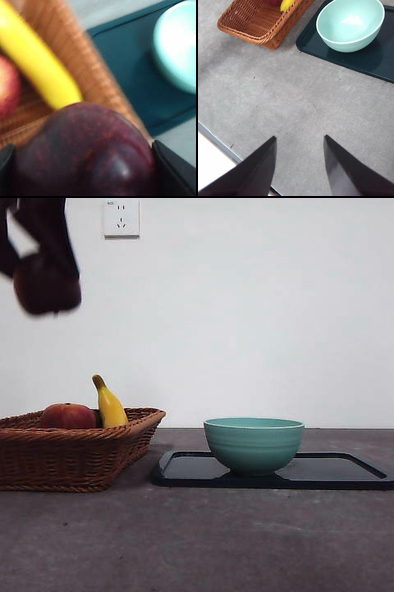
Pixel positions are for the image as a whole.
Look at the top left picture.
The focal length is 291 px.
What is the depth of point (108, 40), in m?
0.388
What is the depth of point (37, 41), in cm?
32.2
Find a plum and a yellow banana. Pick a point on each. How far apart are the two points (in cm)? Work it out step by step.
Plum: pixel (85, 171), depth ≈ 8.9 cm
Yellow banana: pixel (13, 35), depth ≈ 31.0 cm
Offset across the image ≈ 10.8 cm
Depth offset = 31.0 - 8.9 = 22.1 cm
Straight-line distance = sqrt(offset across the image^2 + depth offset^2) = sqrt(10.8^2 + 22.1^2) = 24.6 cm
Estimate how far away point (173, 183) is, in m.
0.098
